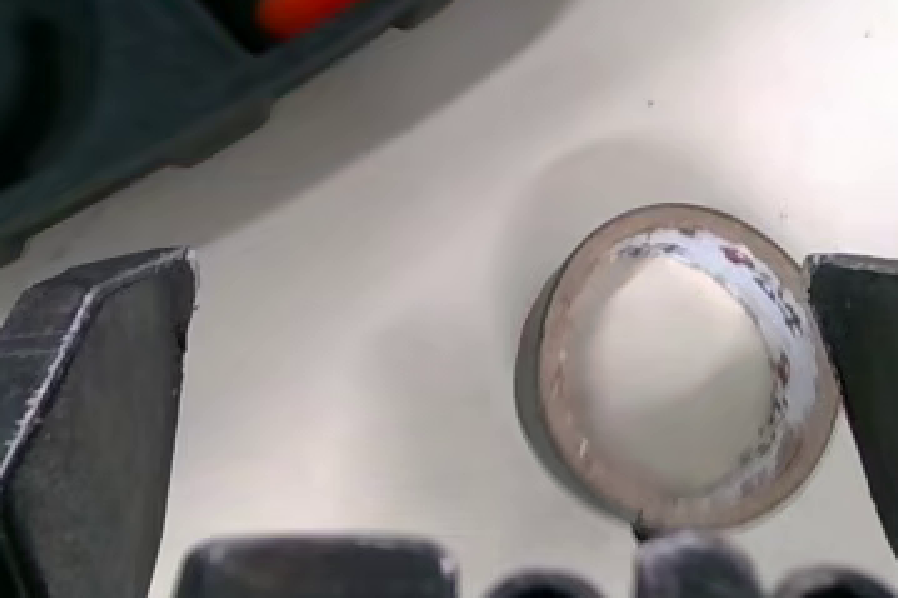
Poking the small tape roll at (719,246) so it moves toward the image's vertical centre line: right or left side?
right

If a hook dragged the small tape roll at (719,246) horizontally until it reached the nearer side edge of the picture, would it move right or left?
right

